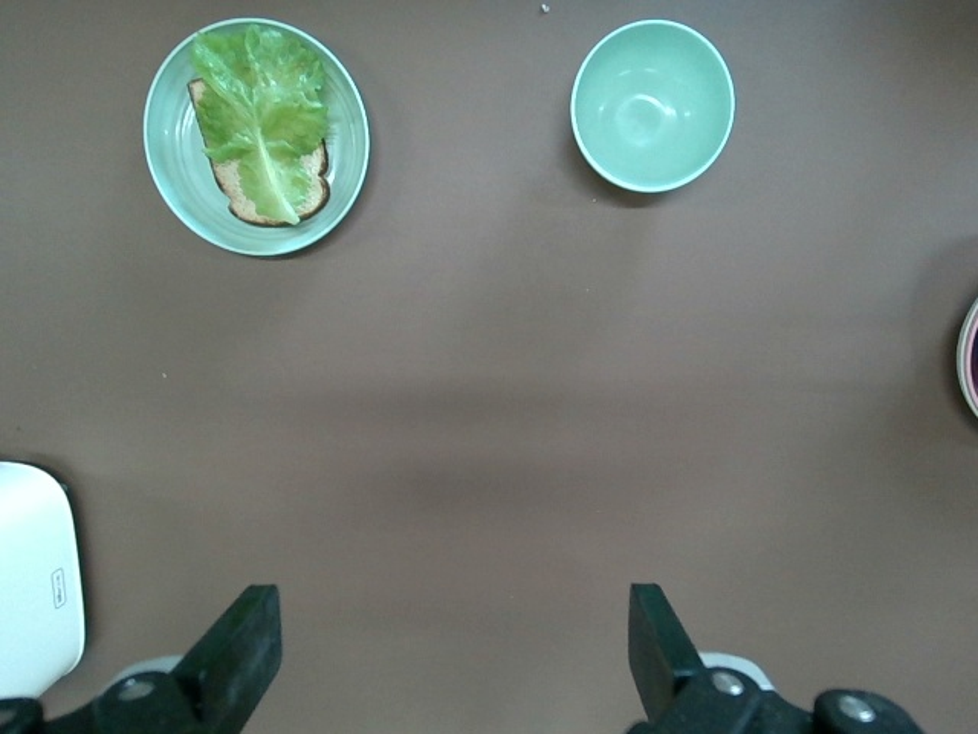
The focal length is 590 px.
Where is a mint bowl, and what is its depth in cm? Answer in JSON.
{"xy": [653, 106], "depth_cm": 52.0}
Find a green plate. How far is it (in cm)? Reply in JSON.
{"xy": [171, 133], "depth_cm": 52.6}
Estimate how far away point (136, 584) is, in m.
0.610
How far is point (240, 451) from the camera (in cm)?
58.7
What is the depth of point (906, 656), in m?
0.612
